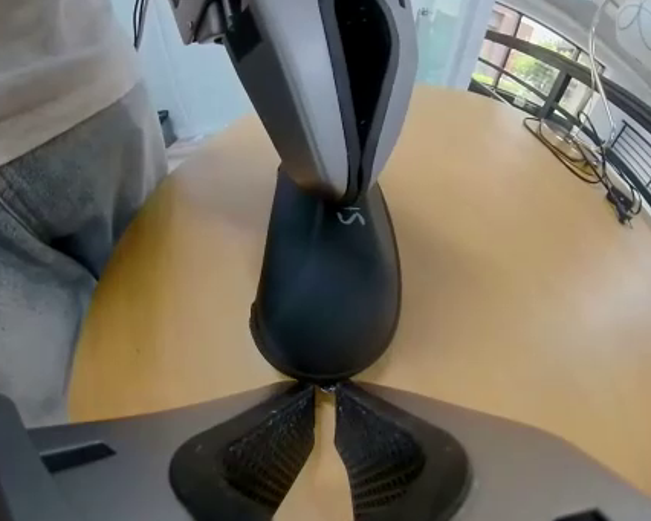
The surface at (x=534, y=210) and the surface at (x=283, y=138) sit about 27.4 centimetres from each other.
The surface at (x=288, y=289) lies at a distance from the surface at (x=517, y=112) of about 66.2 centimetres.
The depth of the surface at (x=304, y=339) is 9.9 centimetres.
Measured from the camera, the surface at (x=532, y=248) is 17.1 centimetres away.
